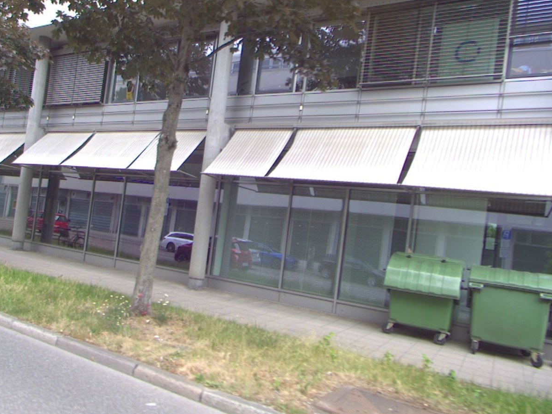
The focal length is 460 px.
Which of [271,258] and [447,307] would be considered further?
[271,258]

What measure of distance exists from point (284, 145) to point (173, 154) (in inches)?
164

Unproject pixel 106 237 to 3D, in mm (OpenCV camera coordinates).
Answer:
(-7883, 1328, 20444)

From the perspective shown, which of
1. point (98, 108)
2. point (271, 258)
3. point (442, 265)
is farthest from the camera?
point (98, 108)

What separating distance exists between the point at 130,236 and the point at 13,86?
13729mm

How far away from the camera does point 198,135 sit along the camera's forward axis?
12013 mm

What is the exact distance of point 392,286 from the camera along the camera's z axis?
338 inches

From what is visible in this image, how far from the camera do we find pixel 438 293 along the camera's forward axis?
27.1ft

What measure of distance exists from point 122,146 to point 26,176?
4410 millimetres

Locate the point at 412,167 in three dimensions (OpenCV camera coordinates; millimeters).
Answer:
(2939, -818, 10471)

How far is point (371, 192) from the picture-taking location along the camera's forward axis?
35.3ft

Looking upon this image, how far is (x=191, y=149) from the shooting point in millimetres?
11478

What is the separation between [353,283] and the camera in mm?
10497

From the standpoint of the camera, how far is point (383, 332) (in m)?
8.86

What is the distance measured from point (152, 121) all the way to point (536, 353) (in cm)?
1054

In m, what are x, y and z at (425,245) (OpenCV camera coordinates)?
(3.09, 0.78, 9.95)

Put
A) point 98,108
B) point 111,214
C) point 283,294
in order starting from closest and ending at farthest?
point 283,294, point 98,108, point 111,214

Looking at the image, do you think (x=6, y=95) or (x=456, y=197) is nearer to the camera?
(x=456, y=197)

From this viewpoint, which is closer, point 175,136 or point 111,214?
point 175,136

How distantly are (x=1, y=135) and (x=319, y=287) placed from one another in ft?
43.3

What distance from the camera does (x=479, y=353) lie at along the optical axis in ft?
27.0

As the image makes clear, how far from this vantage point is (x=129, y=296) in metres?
8.19

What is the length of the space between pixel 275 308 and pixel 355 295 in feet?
6.07
